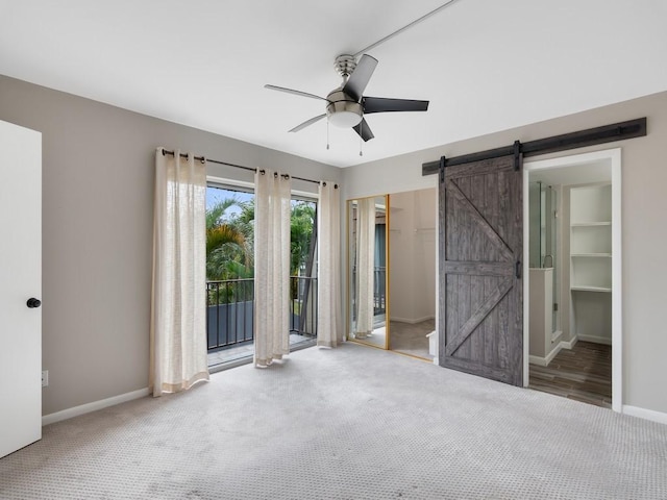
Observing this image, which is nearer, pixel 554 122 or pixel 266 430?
pixel 266 430

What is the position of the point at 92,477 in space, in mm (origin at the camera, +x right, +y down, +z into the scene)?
(-1410, 1331, 1987)

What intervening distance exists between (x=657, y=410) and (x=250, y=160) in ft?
14.3

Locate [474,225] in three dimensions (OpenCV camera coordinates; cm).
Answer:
(152, -26, 365)

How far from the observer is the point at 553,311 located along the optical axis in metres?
4.65

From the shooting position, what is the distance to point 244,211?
4.64 meters

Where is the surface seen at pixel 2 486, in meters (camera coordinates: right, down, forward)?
(-1.85, 1.32, 1.90)

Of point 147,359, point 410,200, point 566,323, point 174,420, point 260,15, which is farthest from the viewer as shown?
point 410,200

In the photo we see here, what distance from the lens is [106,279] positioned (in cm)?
289

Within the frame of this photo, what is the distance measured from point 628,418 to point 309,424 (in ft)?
8.29

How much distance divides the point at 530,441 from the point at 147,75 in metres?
3.75

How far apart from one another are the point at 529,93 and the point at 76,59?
327cm

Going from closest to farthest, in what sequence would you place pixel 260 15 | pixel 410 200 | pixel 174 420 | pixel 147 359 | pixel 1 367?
pixel 260 15, pixel 1 367, pixel 174 420, pixel 147 359, pixel 410 200

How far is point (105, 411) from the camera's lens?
2.79 metres

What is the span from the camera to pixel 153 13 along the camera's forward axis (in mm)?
1787

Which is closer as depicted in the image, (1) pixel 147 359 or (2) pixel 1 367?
(2) pixel 1 367

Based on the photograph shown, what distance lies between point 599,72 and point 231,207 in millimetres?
3938

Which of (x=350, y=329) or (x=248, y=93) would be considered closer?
(x=248, y=93)

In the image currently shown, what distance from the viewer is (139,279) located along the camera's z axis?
10.1 feet

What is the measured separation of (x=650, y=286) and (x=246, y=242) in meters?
4.30

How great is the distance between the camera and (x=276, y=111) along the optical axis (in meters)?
3.05

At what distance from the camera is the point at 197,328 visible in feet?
11.1

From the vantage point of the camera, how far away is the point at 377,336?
4.95m
